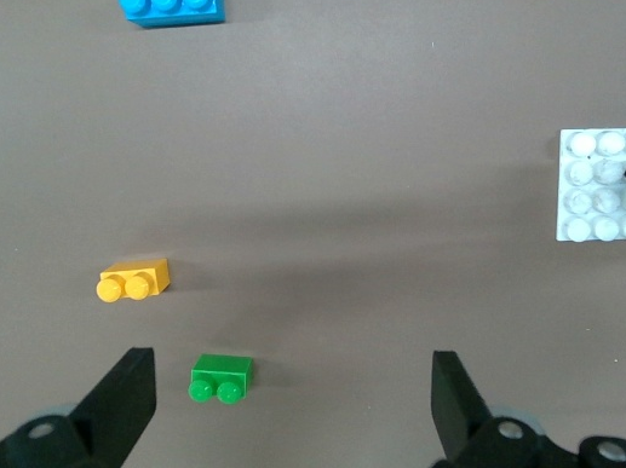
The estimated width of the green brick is 6.8 cm.
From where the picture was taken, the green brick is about 52.6 cm away.
